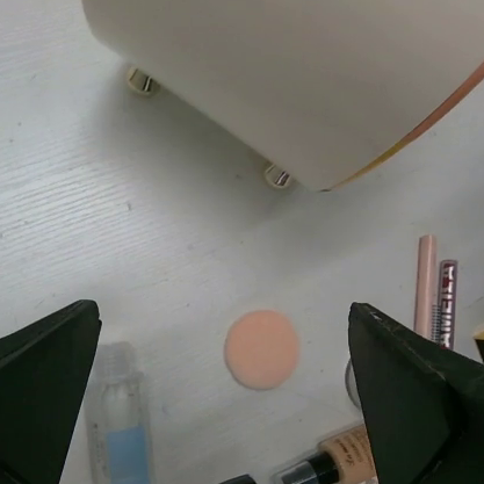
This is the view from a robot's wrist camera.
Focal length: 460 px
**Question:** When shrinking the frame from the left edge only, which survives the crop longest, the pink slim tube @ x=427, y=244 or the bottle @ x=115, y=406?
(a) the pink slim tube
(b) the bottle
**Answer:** (a) the pink slim tube

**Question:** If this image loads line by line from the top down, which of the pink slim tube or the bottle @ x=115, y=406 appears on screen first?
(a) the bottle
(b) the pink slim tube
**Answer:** (b) the pink slim tube

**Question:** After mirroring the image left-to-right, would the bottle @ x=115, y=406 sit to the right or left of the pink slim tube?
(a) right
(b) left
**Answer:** (a) right

